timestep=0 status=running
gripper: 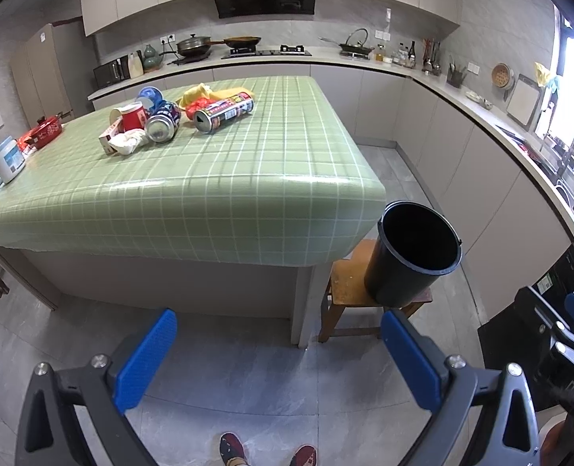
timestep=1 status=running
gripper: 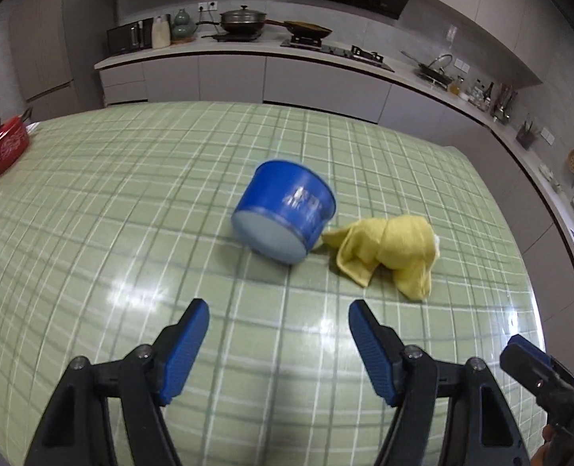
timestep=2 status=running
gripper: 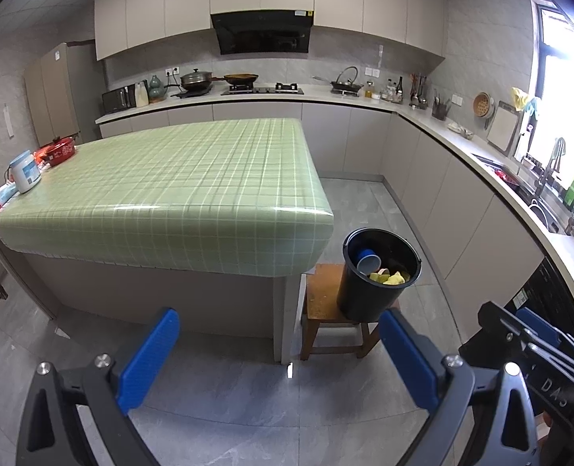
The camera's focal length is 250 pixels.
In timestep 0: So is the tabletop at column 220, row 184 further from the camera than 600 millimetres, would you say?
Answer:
no
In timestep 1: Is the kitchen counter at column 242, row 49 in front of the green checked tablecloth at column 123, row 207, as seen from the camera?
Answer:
no
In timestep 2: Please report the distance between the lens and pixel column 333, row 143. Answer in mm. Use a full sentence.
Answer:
The image puts pixel column 333, row 143 at a depth of 2123 millimetres.
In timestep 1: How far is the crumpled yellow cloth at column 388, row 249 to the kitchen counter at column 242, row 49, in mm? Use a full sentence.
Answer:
The 3D distance between the crumpled yellow cloth at column 388, row 249 and the kitchen counter at column 242, row 49 comes to 1502 millimetres.
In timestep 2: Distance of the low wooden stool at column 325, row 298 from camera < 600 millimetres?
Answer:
no
